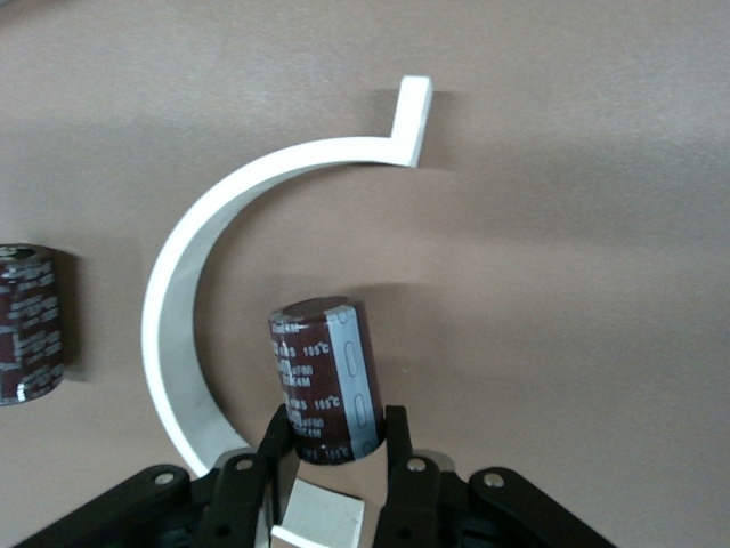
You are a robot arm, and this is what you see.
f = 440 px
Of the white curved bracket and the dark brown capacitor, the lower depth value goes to the dark brown capacitor.
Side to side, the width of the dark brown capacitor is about 0.027 meters.
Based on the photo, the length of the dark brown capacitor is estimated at 0.049 meters.
